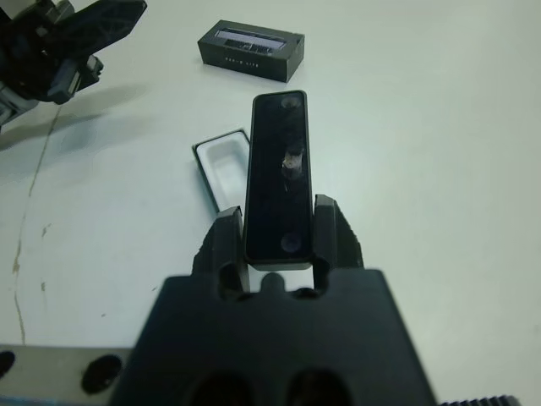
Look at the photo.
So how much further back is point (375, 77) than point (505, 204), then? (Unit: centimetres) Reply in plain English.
From the camera, point (375, 77) is more distant than point (505, 204) by 7.8 centimeters.
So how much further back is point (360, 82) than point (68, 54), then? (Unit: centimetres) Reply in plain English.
From the camera, point (360, 82) is more distant than point (68, 54) by 8.8 centimeters.
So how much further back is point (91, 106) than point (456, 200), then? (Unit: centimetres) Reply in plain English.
From the camera, point (91, 106) is more distant than point (456, 200) by 7.2 centimeters.
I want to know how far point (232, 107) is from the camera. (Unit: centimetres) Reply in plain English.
The range from the camera to point (232, 107) is 26.5 centimeters.
